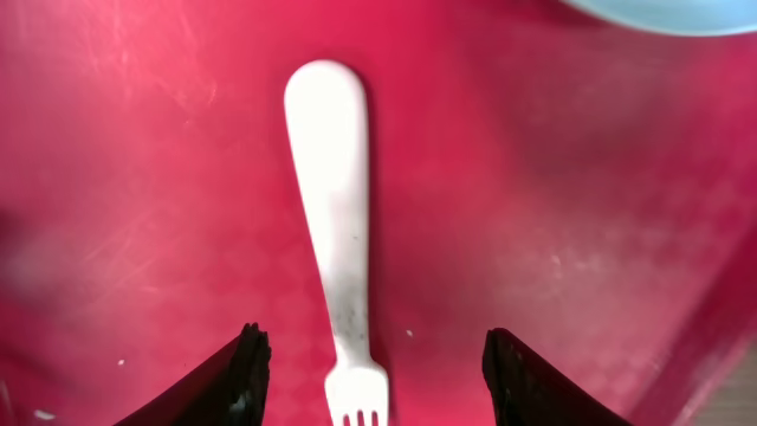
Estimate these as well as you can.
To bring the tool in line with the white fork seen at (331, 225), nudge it left.
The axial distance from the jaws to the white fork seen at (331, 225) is 1.4 in.
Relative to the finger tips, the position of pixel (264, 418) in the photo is lower.
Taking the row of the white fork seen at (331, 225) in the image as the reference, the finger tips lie below it.
